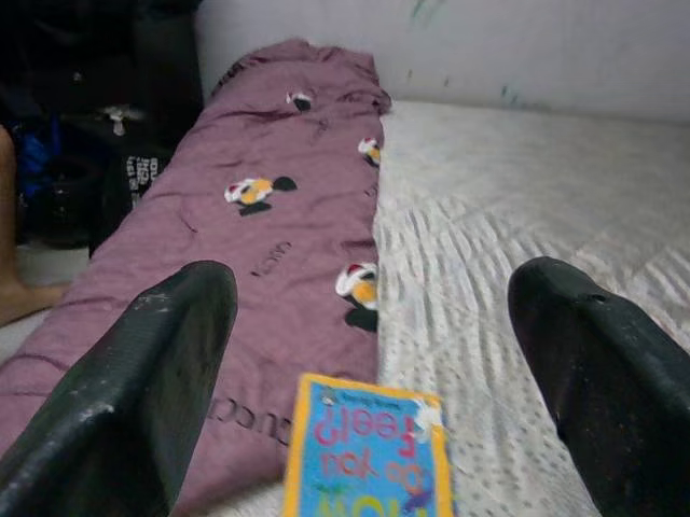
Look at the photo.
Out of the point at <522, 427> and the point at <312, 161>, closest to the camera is the point at <522, 427>.
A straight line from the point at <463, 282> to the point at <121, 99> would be 936 mm long.
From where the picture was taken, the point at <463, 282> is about 688 mm away.
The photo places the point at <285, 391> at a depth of 456 mm.
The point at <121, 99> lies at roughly 1073 mm from the camera.
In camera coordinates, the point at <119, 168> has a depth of 1149 mm.
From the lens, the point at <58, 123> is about 1147 mm away.
